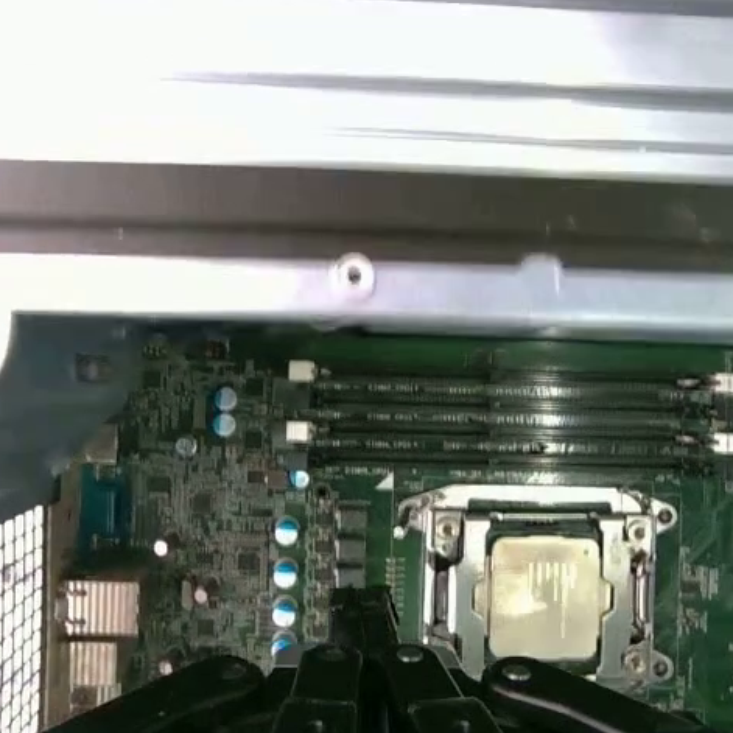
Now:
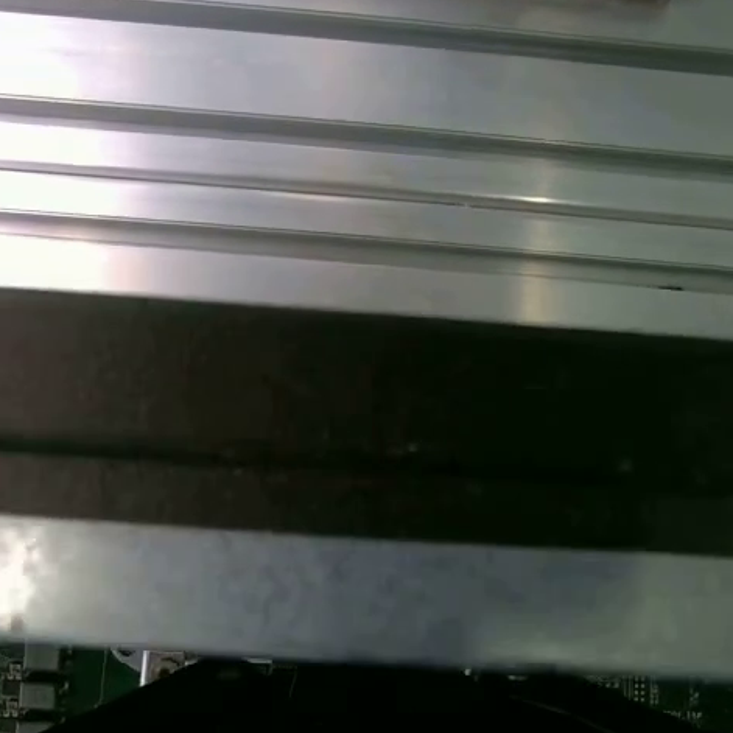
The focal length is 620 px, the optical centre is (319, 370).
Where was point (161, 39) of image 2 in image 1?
[379, 14]
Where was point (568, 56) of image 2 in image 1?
[724, 13]
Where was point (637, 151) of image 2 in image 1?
out of view
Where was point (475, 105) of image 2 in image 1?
[646, 61]
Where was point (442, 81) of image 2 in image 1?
[618, 42]
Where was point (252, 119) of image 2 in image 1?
[462, 81]
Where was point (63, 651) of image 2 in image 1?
[361, 516]
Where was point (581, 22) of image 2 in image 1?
out of view
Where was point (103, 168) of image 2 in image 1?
[336, 129]
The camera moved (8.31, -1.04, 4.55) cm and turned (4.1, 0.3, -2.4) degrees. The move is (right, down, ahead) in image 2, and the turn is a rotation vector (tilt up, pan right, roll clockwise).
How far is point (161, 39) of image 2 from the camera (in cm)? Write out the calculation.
Match in image 1: (379, 14)
Lens distortion: small
Without the rotation = (379, 14) rotated by (-4.1, -0.3, 2.4) degrees = (387, 74)
Parallax in x = 387 - 161 = 226 px
Pixels from centre = 387 - 319 = 68 px
Depth = (focal length * move right - pixels from centre * move ahead) / parallax = (620 * 8.31 - 68 * 4.55) / 226 = (5152.2 - 309.4) / 226 = 4842.8 / 226 = 21.4 cm
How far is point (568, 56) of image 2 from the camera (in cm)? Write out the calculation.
Match in image 1: (724, 13)
Lens distortion: small
Without the rotation = (724, 13) rotated by (-4.1, -0.3, 2.4) degrees = (718, 87)
Parallax in x = 718 - 568 = 150 px
Pixels from centre = 718 - 319 = 399 px
Depth = (focal length * move right - pixels from centre * move ahead) / parallax = (620 * 8.31 - 399 * 4.55) / 150 = (5152.2 - 1815.45) / 150 = 3336.75 / 150 = 22.2 cm
